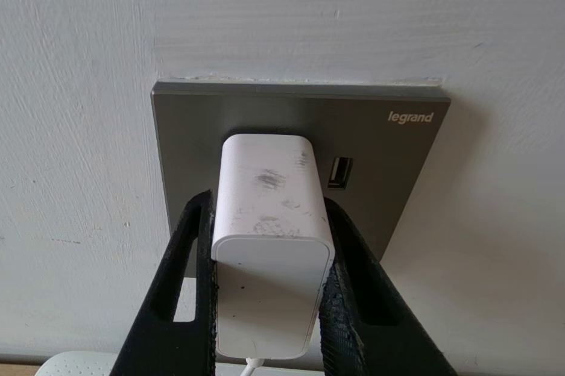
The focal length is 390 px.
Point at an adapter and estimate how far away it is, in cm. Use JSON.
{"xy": [271, 241], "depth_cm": 9.3}
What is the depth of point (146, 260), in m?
0.179
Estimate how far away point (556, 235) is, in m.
0.155
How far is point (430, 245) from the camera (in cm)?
16.3
